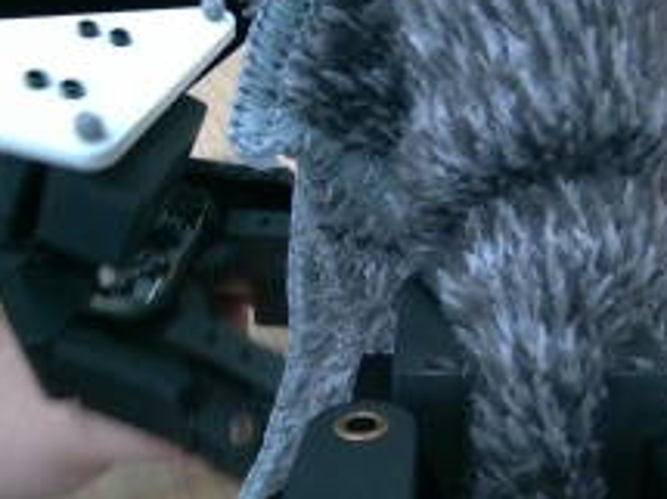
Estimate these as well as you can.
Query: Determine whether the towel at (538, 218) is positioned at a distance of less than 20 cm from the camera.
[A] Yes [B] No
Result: [A]
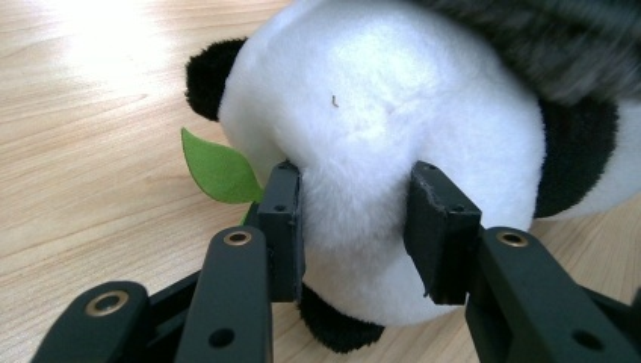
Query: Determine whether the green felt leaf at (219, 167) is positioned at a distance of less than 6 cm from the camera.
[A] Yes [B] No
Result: [B]
